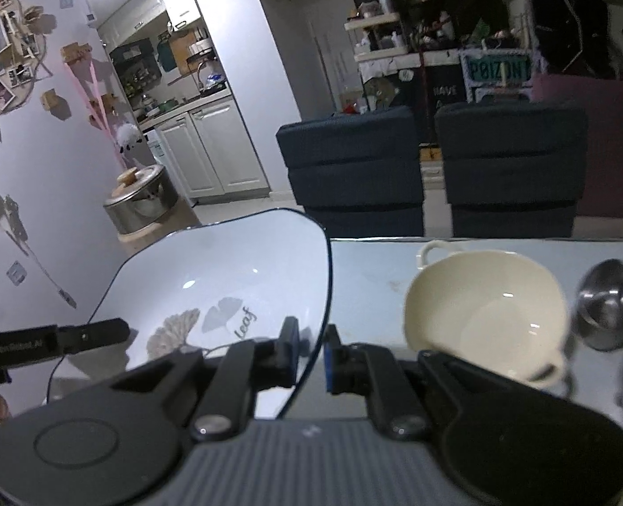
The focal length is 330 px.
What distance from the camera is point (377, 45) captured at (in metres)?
1.623

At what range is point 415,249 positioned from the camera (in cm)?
47.3

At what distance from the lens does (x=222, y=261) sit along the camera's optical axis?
20.4cm

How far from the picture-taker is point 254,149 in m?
2.287

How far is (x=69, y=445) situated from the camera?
0.040 metres

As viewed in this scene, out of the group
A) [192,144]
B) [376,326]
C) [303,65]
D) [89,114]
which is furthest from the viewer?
[192,144]

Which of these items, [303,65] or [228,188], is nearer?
[303,65]

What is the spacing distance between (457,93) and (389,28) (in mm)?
548

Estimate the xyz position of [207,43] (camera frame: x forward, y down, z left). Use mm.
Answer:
(1878, -1454, 722)

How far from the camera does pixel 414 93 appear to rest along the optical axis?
1.699 meters

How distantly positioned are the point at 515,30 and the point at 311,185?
5.014 ft

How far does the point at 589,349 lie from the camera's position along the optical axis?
0.253 metres

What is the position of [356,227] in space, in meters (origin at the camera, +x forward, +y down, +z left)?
(0.975, -0.077, -0.133)

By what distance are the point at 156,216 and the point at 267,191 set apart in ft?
6.942

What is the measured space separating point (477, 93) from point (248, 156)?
5.391 feet

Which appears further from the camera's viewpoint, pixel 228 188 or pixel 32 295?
pixel 228 188

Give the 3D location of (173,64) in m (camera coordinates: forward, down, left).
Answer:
(2.455, -1.711, 1.248)

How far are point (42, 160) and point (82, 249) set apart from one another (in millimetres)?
329

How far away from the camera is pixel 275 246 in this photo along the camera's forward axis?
0.618ft

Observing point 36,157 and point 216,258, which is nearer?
point 216,258

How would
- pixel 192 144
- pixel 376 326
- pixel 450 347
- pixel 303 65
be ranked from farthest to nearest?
pixel 192 144 → pixel 303 65 → pixel 376 326 → pixel 450 347

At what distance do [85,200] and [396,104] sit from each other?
5.550ft

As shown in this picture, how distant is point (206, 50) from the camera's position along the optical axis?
6.270 ft
